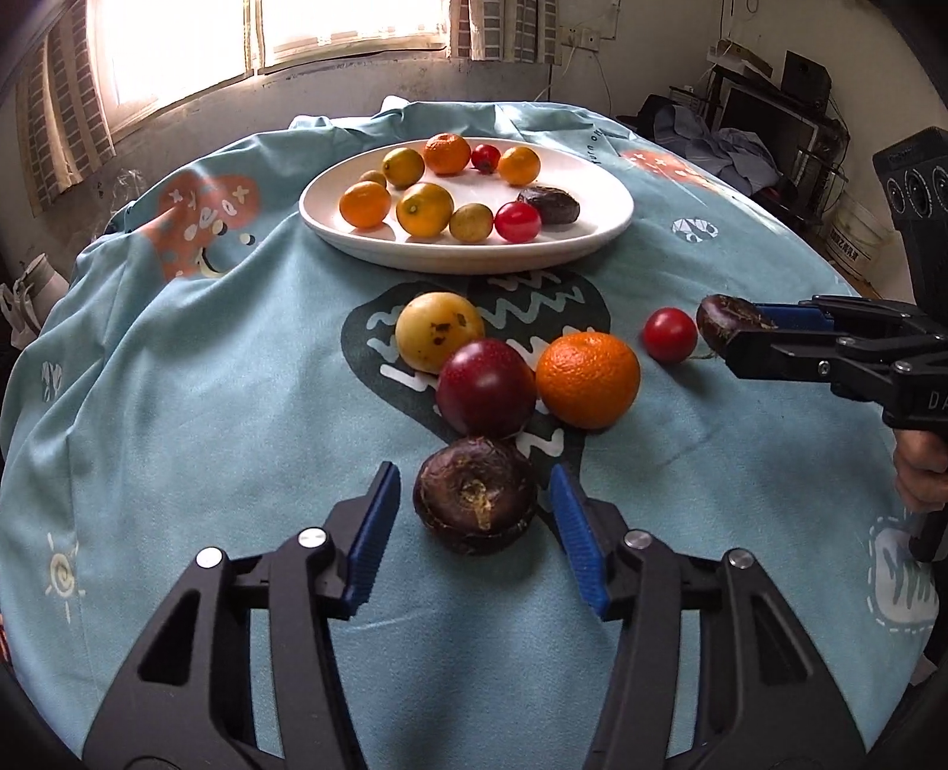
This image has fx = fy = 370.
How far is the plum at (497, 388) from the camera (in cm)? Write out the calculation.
Actual span ~ 3.7 cm
Endpoints: (437, 383), (537, 392)
Span in pixels = sqrt((537 - 437)**2 + (392 - 383)**2) = 100 px
Depth = focal length * actual span / span in pixels = 370 * 3.7 / 100 = 13.7 cm
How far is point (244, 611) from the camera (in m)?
0.061
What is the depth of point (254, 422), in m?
0.141
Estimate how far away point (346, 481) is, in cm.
13.2
